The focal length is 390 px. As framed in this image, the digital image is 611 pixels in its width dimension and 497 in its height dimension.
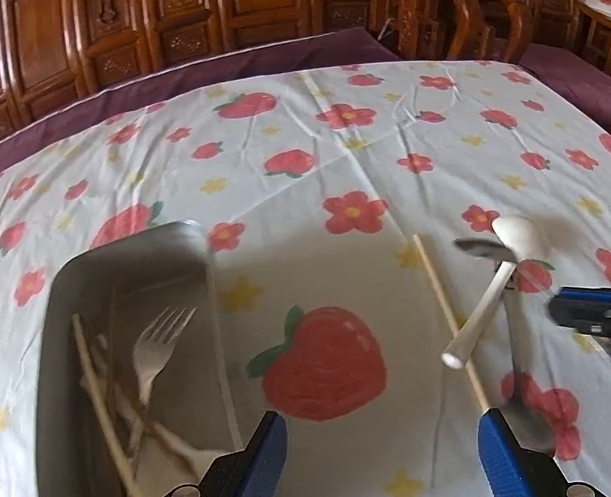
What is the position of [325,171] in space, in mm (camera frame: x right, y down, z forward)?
(18, -73, 369)

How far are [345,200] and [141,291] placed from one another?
18.2 centimetres

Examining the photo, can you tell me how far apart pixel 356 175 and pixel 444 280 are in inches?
5.53

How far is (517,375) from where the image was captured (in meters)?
0.208

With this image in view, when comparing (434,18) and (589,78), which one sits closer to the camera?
(434,18)

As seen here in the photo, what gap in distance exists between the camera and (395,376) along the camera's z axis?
8.65 inches

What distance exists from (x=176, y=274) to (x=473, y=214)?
9.63 inches

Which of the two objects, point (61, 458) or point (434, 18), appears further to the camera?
point (434, 18)

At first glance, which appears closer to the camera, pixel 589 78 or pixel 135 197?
pixel 135 197

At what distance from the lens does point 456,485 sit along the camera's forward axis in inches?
6.66

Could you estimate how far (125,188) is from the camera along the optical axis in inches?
15.47

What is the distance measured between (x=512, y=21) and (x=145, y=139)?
0.709 meters

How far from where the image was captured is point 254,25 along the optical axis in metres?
1.036

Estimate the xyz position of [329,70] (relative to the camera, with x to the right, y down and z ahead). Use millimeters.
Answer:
(25, -274, 563)

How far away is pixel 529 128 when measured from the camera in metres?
0.426

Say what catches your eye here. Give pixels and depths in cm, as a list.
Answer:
- metal tray [128,267]: 26.7 cm
- strawberry-and-flower cloth [352,152]: 38.8 cm
- chopstick [440,289]: 25.8 cm
- fork [154,350]: 21.6 cm

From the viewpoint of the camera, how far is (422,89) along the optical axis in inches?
19.74

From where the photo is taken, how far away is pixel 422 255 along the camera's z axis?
0.283 metres
